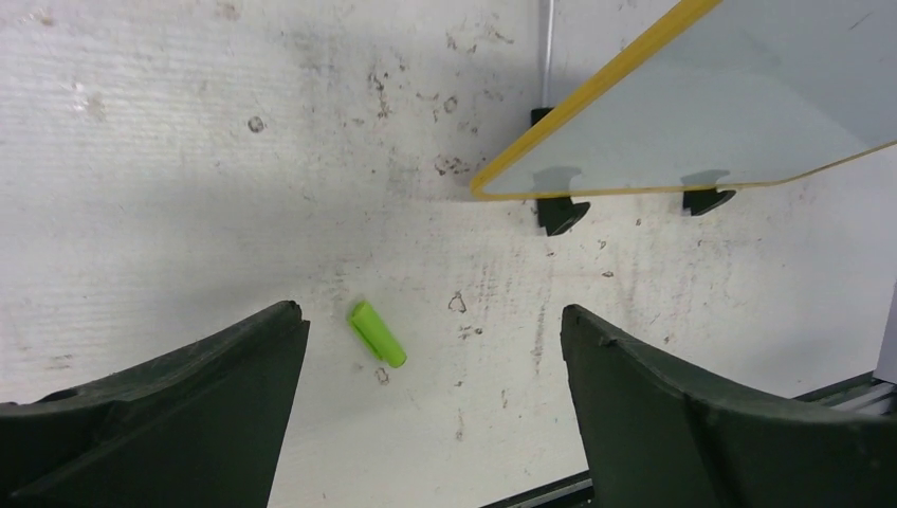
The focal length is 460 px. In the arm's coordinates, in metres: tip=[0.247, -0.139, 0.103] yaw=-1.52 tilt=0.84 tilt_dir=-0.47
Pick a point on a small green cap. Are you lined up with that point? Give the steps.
Small green cap: pixel (377, 334)
Where the gripper would land if it went straight down: (345, 262)
Offset right in the image ≈ 0.013 m
Offset up in the image ≈ -0.038 m
Image right, in the arm's axes = (cos(yaw), sin(yaw)) = (cos(-1.52), sin(-1.52)) = (0.051, -0.999)
Image up, in the arm's axes = (-sin(yaw), cos(yaw)) = (0.999, 0.051)
Move = offset right · image right + offset up · image up = 0.013 · (0.051, -0.999) + (-0.038) · (0.999, 0.051) = (-0.037, -0.015) m
Goal = tip + move = (0.247, -0.139) + (-0.037, -0.015) = (0.210, -0.154) m
Distance to move = √((-0.037)² + (-0.015)²) = 0.040 m
Lined up (within 0.02 m)? 0.040 ≥ 0.02, so no
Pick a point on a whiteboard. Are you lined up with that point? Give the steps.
Whiteboard: pixel (740, 95)
Where the gripper would land if it went straight down: (345, 262)
Offset right in the image ≈ 0.124 m
Offset up in the image ≈ 0.075 m
Image right, in the arm's axes = (cos(yaw), sin(yaw)) = (cos(-1.52), sin(-1.52)) = (0.051, -0.999)
Image up, in the arm's axes = (-sin(yaw), cos(yaw)) = (0.999, 0.051)
Move = offset right · image right + offset up · image up = 0.124 · (0.051, -0.999) + 0.075 · (0.999, 0.051) = (0.081, -0.120) m
Goal = tip + move = (0.247, -0.139) + (0.081, -0.120) = (0.328, -0.259) m
Distance to move = √(0.081² + (-0.120)²) = 0.145 m
Lined up (within 0.02 m)? 0.145 ≥ 0.02, so no
